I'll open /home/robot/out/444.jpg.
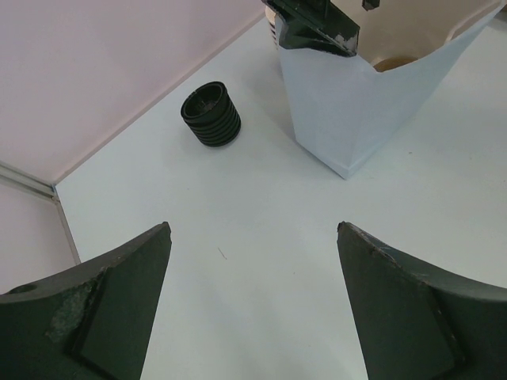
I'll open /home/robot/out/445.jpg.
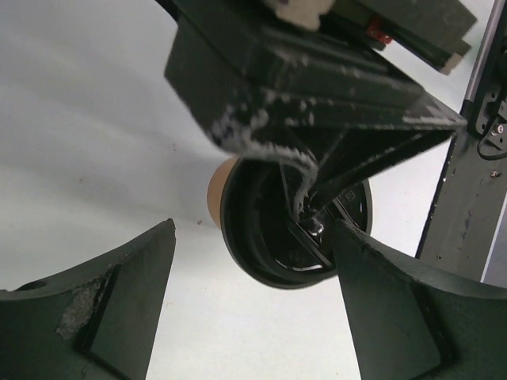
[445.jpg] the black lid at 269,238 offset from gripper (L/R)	right 0.8 cm
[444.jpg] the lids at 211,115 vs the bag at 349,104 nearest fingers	the bag
